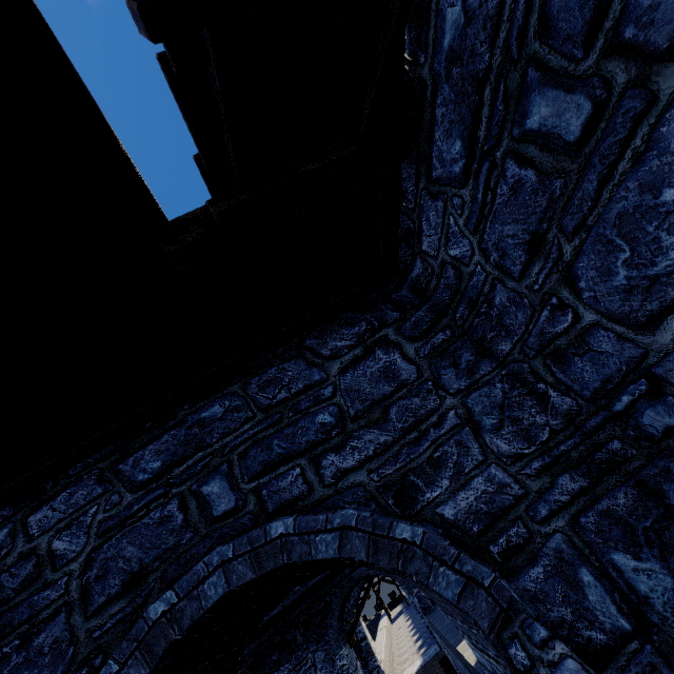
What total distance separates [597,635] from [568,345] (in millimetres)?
1824

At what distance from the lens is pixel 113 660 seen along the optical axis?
87.4 inches

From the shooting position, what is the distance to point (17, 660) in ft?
7.76

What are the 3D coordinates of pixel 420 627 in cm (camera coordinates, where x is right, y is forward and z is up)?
(634, 2552, -2197)

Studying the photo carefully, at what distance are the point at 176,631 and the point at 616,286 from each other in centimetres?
356

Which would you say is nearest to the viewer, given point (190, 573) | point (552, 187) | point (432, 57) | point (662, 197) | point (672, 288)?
point (662, 197)

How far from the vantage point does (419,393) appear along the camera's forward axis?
124 inches

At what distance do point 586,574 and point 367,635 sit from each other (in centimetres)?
2060

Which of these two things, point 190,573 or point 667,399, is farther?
point 190,573

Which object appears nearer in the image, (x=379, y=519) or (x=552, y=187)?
(x=552, y=187)

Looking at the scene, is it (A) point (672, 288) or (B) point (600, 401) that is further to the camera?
(B) point (600, 401)

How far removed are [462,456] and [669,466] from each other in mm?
1300

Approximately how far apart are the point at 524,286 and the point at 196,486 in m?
3.14

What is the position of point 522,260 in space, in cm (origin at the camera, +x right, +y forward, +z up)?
(135, 245, 55)

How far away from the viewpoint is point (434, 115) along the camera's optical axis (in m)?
2.46

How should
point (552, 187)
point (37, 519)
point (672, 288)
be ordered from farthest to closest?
1. point (37, 519)
2. point (552, 187)
3. point (672, 288)

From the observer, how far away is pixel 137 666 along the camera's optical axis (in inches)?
86.2

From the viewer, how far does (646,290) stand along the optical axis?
72.6 inches

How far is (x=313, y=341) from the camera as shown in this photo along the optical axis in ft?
12.0

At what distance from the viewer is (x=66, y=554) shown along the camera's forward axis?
8.93 feet

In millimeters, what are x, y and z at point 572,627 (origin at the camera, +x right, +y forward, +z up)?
(1476, 2113, -1819)

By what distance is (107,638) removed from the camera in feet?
7.78

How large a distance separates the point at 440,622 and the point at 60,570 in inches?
369
